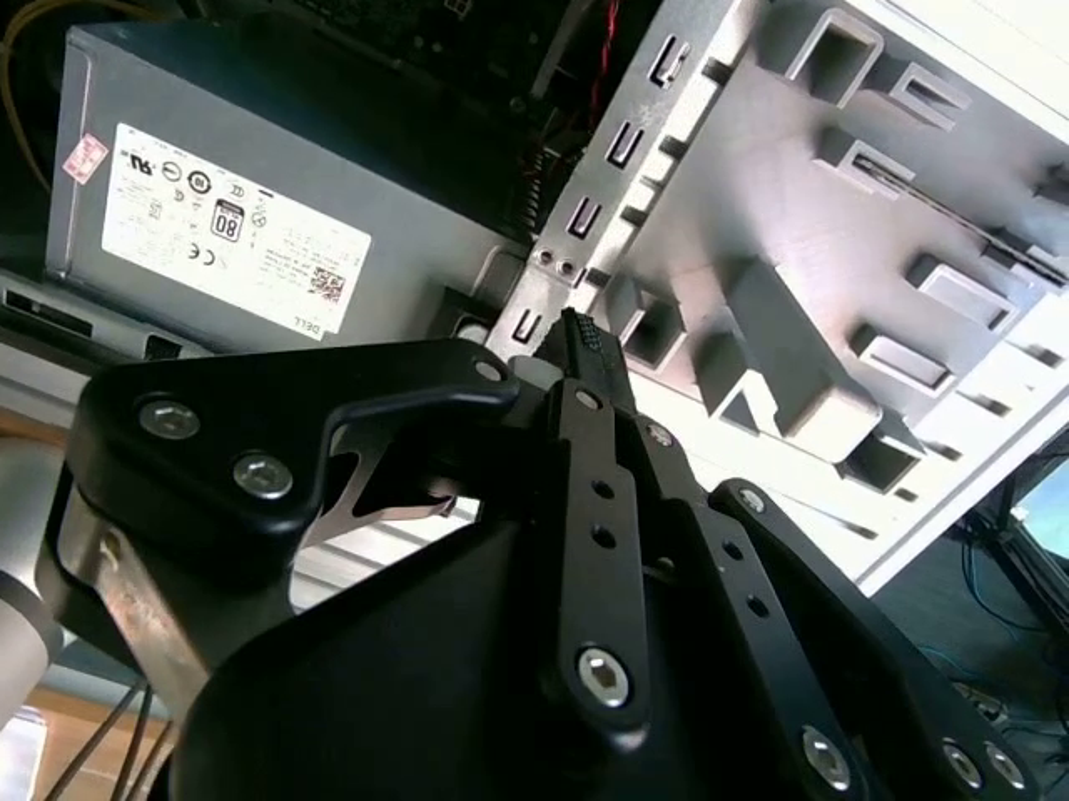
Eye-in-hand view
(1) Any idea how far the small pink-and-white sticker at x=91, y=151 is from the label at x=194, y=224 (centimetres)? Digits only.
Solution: 3.3
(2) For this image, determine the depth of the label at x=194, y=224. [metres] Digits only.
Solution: 0.203
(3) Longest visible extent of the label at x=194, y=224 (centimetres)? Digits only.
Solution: 7.7
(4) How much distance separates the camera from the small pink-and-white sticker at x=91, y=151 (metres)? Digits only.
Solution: 0.192
